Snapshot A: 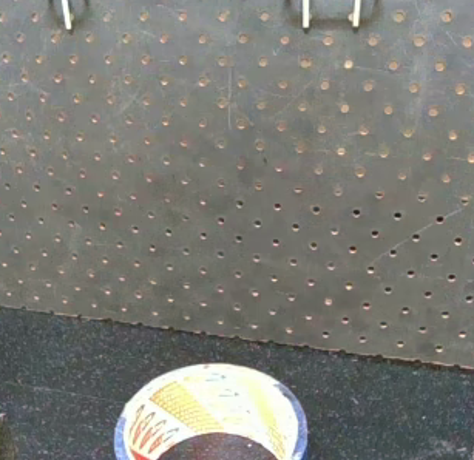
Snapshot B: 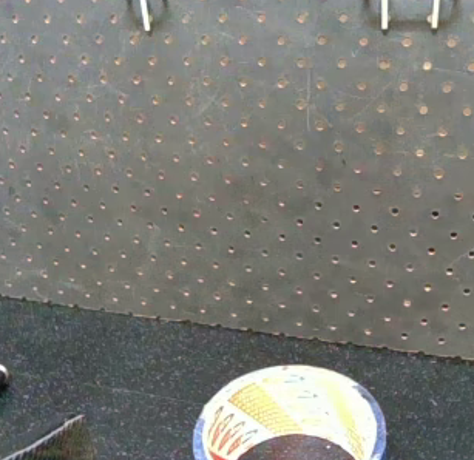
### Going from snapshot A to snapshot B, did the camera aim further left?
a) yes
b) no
a)

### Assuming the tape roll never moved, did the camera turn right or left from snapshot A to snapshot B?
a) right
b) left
b)

